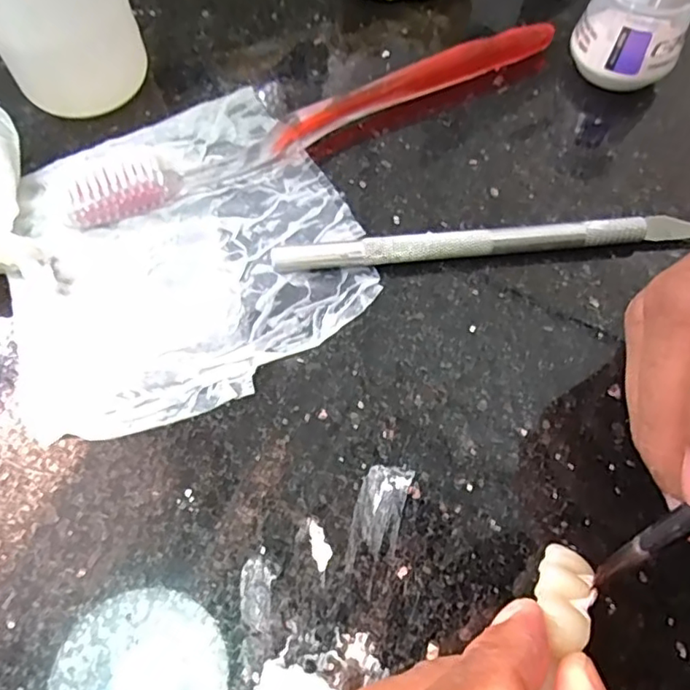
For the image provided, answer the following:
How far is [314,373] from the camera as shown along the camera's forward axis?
166 mm

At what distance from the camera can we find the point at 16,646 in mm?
134

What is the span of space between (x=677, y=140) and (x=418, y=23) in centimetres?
11.8

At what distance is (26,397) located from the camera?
163 mm

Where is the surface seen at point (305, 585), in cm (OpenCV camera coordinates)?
(-0.9, 5.8, 14.0)

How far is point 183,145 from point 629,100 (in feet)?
0.54

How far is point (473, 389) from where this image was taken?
0.534ft

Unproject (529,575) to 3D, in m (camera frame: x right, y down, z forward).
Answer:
(0.045, 0.056, 0.140)

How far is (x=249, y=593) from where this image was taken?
139 millimetres

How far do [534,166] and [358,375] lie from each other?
100 millimetres

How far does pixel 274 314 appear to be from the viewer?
17.5 centimetres

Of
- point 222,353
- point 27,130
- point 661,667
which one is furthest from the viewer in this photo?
point 27,130

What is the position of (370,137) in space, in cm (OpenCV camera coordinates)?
(0.9, -7.4, 20.7)

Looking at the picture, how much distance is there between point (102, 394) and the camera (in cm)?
16.3

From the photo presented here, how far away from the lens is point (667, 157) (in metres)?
0.20

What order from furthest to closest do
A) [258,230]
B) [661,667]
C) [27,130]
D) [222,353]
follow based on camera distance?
1. [27,130]
2. [258,230]
3. [222,353]
4. [661,667]

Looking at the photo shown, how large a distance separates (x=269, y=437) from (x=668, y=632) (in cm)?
10.7

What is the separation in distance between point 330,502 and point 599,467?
7.2 centimetres

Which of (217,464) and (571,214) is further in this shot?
(571,214)

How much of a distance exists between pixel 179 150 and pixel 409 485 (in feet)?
0.46

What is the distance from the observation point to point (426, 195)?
195 mm

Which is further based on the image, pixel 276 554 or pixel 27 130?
pixel 27 130

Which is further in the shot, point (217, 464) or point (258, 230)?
point (258, 230)
